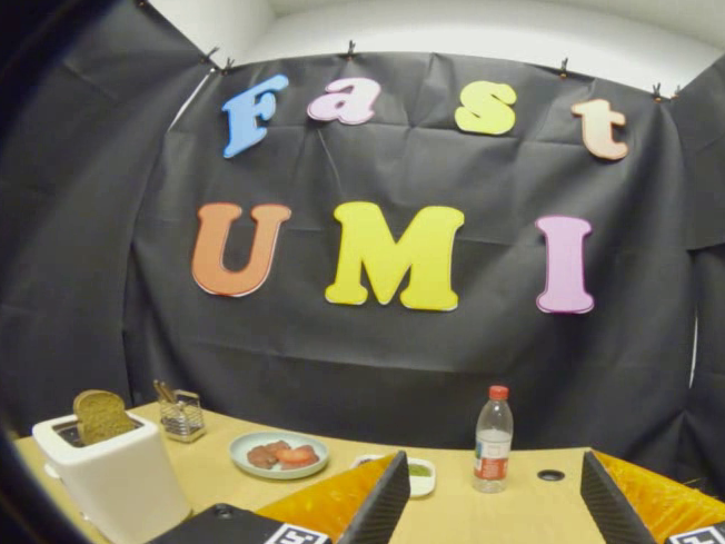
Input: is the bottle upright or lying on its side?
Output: The bottle is standing upright.
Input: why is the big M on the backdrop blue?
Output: It isn't, the M is yellow.
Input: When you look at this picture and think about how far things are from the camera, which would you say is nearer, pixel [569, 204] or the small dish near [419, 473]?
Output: the small dish near [419, 473]
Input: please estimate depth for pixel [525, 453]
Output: 61.2 cm
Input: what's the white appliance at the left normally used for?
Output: It's a toaster, used for toasting slices of bread.
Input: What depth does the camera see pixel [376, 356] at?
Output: 92.3 cm
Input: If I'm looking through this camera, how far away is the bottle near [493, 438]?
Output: 49.0 cm
